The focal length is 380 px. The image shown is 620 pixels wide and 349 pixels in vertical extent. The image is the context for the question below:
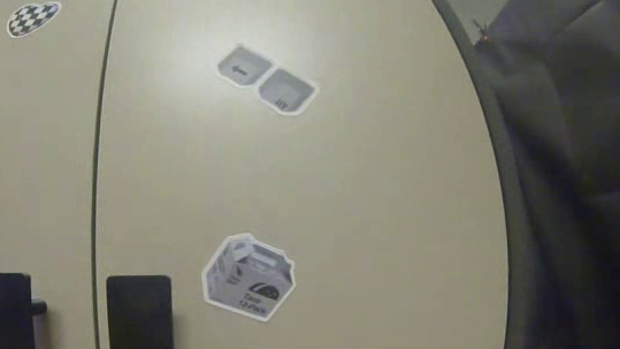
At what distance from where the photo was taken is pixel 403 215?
20.5 centimetres

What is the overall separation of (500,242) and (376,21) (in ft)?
0.62

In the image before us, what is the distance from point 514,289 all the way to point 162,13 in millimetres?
312

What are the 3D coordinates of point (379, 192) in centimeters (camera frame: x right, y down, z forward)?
(3.9, 1.0, 20.6)

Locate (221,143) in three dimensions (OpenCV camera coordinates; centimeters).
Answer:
(-4.8, -2.0, 20.0)

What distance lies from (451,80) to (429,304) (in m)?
0.17

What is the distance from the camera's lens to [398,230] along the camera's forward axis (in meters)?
0.20

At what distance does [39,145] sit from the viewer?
7.17 inches

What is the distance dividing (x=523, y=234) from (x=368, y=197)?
0.370 ft

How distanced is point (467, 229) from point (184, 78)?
197 millimetres

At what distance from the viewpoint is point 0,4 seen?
223mm

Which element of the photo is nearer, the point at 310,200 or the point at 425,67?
the point at 310,200

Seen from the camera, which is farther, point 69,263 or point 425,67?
point 425,67

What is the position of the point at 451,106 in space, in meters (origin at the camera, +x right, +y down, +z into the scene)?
(0.098, -0.056, 0.237)

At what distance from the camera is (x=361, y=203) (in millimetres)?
203

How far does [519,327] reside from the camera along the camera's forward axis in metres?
0.20

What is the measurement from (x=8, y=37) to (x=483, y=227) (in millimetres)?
379

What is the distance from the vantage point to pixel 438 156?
22.2 centimetres

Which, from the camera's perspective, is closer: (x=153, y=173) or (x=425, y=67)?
(x=153, y=173)

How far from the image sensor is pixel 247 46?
0.23 metres

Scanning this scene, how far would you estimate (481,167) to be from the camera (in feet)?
0.74
